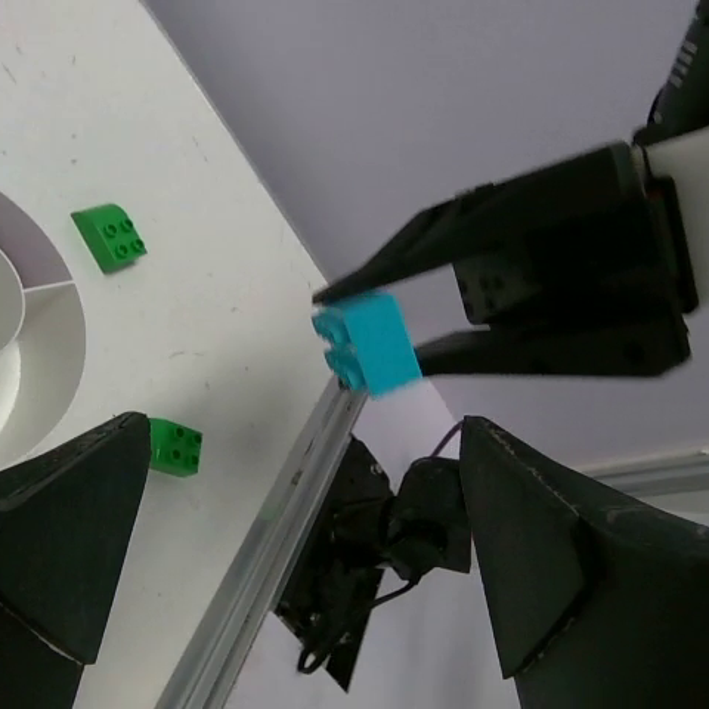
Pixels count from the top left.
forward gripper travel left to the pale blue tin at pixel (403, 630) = not in frame
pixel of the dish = (68, 338)
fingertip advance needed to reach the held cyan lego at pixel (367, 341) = 50 mm
